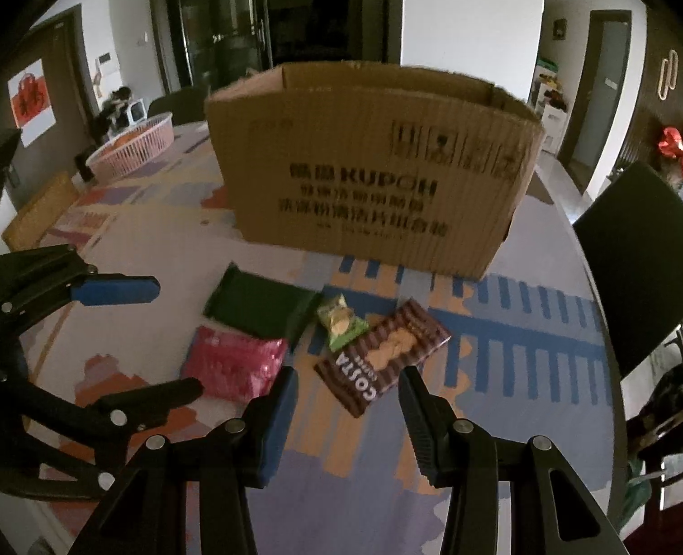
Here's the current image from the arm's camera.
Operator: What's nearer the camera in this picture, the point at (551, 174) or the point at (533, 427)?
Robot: The point at (533, 427).
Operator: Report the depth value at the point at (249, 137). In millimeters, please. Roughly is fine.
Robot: 173 millimeters.
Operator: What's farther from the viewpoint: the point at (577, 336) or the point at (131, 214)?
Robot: The point at (131, 214).
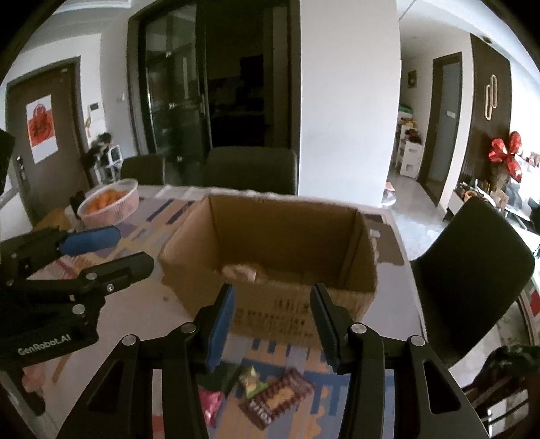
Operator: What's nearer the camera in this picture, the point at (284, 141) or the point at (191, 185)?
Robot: The point at (284, 141).
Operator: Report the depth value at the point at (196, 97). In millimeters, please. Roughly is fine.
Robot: 1319 millimeters.
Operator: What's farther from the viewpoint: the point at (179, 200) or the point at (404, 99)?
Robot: The point at (404, 99).
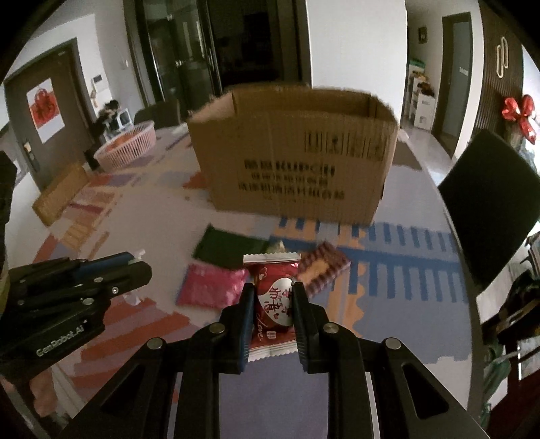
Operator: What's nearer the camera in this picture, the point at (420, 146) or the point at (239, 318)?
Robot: The point at (239, 318).
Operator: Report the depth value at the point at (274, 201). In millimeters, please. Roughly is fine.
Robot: 270 millimeters.
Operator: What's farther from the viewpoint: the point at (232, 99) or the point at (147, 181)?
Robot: The point at (147, 181).
